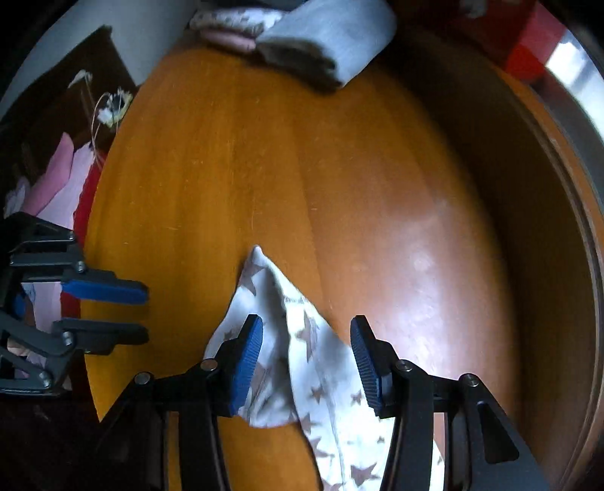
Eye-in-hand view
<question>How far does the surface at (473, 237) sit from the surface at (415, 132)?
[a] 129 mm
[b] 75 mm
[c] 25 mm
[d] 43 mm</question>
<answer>a</answer>
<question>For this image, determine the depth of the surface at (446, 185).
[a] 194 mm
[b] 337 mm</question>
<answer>a</answer>
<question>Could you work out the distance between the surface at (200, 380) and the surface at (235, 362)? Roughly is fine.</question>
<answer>17 mm</answer>
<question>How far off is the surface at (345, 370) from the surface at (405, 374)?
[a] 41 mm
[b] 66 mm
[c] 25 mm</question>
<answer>b</answer>
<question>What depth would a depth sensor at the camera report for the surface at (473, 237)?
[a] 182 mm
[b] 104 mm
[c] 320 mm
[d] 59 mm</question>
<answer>a</answer>
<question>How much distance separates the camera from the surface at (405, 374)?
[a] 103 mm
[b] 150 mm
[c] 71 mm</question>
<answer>c</answer>
